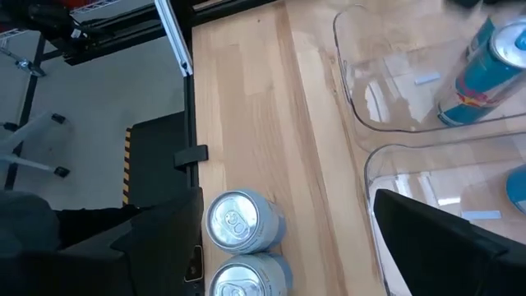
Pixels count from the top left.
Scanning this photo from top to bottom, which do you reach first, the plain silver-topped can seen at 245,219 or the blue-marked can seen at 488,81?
the blue-marked can
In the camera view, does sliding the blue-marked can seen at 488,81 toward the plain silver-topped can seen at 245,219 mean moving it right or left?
left
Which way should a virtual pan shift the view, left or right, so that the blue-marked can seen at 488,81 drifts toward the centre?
right
